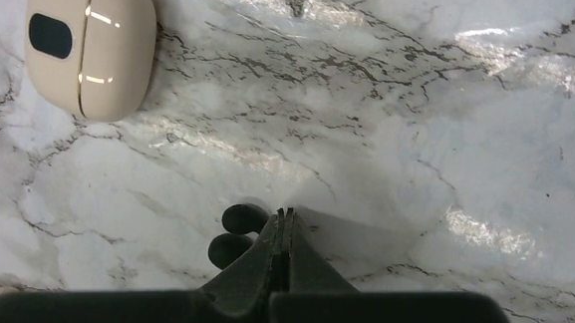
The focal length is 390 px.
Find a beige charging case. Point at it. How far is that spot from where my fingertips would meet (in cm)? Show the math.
Where the fingertips would meet: at (286, 225), depth ≈ 14.9 cm
Beige charging case: at (91, 41), depth ≈ 12.7 cm
Forward = object depth − fingertip depth = 12.7 − 14.9 = -2.2 cm
Right of the fingertips ≈ -6.3 cm
Down from the fingertips ≈ -6.3 cm
Distance = √(forward² + right² + down²) = √((-2.2)² + (-6.3)² + (-6.3)²) = 9.2 cm
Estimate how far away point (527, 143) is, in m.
0.126
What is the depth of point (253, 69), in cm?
14.1
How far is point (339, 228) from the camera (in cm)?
14.9
